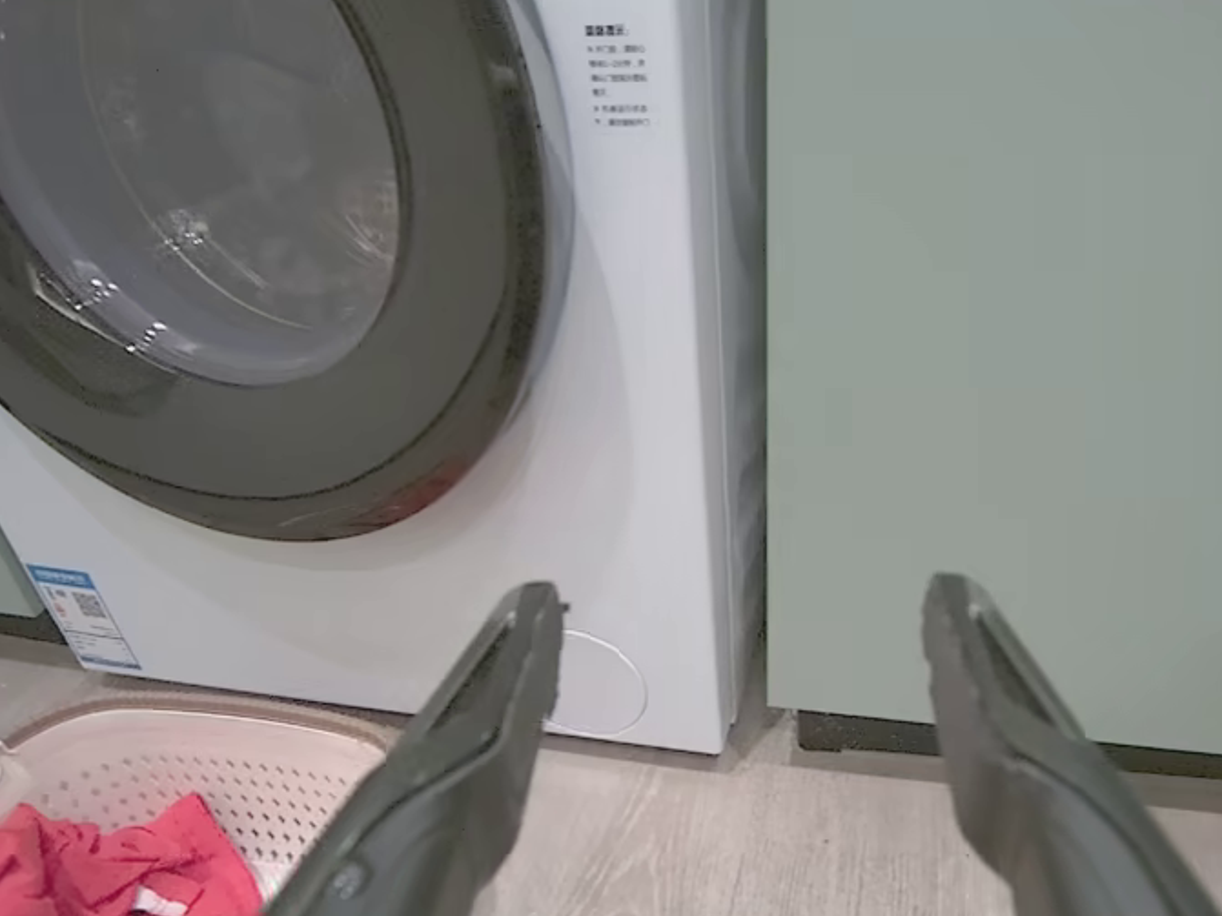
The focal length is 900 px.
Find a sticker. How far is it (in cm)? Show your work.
Location: (618, 81)
Edges: (618, 24), (618, 128)
Size in the image = 128 - 24 = 104 px
Physical size ≈ 4.8 cm
Depth = focal length × physical size / size in the image = 900 × 4.8 / 104 = 41.5 cm
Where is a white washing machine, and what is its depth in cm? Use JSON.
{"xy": [270, 81], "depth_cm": 50.3}
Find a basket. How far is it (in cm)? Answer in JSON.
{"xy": [108, 758], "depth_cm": 59.3}
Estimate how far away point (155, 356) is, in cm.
59.6
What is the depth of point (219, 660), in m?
0.754
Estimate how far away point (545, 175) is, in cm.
44.0
